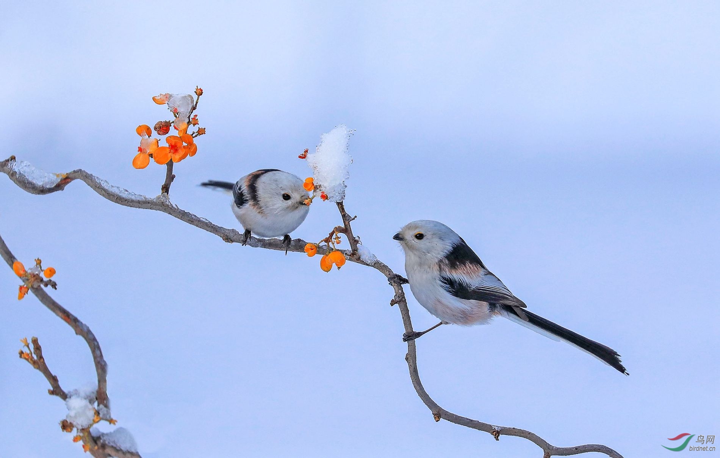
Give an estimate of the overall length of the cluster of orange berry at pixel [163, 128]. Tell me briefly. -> Approximately 4.7 centimeters.
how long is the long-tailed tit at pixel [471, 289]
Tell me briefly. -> Best guess, 15.1 centimeters.
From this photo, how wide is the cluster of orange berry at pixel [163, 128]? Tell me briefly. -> Probably around 2.9 centimeters.
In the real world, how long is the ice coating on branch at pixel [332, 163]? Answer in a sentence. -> I'd put the ice coating on branch at pixel [332, 163] at 3.5 centimeters.
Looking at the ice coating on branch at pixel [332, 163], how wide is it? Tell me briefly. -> Probably around 2.1 centimeters.
